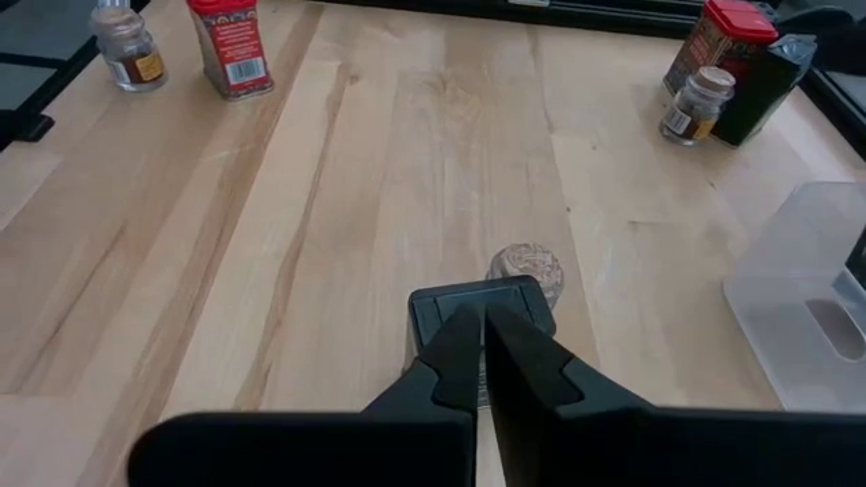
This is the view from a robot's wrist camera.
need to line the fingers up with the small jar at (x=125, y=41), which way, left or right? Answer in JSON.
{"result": "left"}
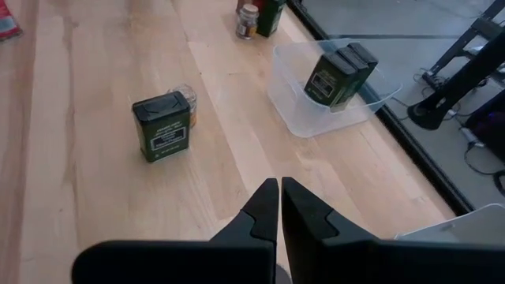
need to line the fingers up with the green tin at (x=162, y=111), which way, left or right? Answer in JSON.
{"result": "left"}
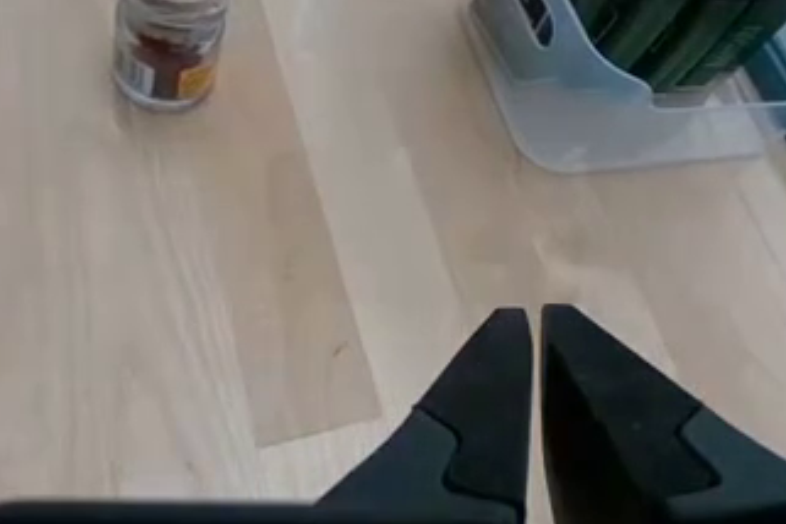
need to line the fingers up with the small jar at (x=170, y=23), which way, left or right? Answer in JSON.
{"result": "left"}
